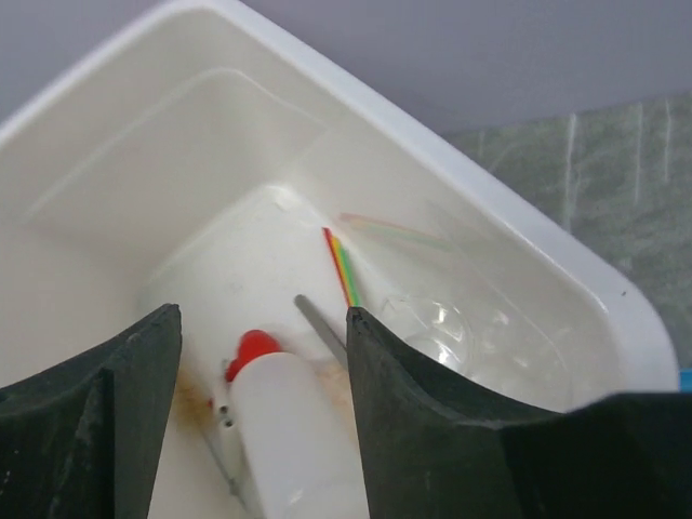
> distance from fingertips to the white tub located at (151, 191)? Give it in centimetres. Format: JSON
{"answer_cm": 25.2}
